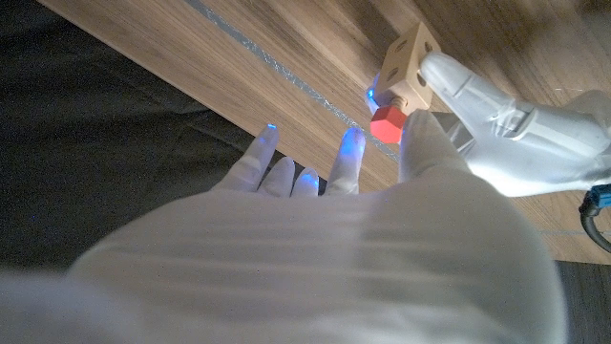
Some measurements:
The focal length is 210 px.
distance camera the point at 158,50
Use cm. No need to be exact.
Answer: 41 cm.
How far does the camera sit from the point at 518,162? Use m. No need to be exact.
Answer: 0.14 m.
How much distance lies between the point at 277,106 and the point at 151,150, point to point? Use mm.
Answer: 289 mm.
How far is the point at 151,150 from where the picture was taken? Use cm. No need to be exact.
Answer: 46 cm.
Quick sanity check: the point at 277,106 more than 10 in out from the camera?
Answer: Yes.
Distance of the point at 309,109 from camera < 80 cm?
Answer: Yes.
